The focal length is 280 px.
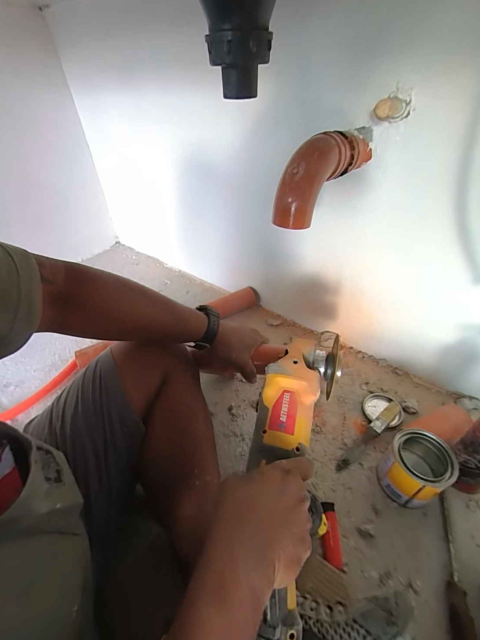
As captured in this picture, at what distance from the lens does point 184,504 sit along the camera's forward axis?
388 millimetres

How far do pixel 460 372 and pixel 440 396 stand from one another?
0.066 metres

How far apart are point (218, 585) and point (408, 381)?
0.573m

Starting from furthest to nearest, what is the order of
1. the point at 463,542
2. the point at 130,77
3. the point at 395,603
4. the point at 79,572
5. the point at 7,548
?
the point at 130,77
the point at 463,542
the point at 395,603
the point at 79,572
the point at 7,548

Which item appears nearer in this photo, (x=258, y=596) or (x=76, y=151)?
(x=258, y=596)

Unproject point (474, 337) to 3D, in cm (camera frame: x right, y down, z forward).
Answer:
(41.5, 3.2, 50.5)

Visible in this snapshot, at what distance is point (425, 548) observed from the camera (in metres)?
0.417

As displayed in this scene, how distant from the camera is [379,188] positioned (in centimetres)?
49.1

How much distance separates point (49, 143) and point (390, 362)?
1.061 metres

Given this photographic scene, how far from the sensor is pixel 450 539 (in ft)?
1.359

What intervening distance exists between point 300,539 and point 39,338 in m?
0.812

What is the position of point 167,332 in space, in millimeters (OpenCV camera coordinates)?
(-108, 19, 427)

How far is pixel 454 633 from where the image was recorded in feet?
1.145

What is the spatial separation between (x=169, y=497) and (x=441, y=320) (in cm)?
54.8

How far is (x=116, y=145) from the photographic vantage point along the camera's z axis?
987mm

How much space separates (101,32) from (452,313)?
993 mm

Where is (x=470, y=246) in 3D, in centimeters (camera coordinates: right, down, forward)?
(37.2, -11.8, 46.0)

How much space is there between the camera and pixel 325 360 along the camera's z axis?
1.290 feet

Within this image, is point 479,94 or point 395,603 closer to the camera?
point 395,603

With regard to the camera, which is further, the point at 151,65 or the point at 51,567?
the point at 151,65

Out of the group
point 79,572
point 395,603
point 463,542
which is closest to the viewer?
point 79,572

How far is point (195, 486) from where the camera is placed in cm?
40.1

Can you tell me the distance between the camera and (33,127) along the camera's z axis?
2.459ft
